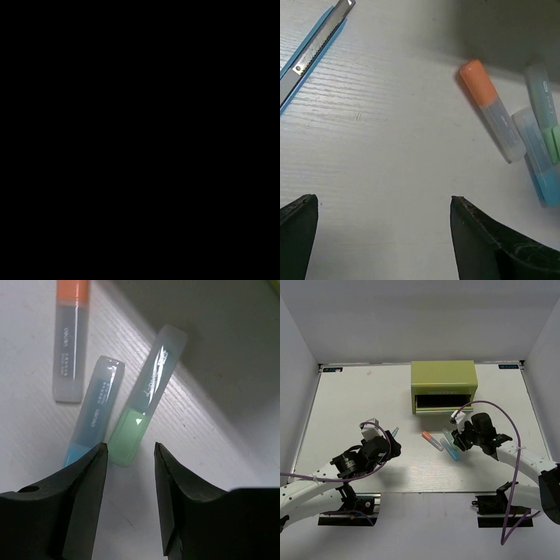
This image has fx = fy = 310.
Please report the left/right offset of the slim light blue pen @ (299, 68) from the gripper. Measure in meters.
Around 0.067 m to the left.

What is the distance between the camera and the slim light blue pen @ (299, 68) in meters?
0.230 m.

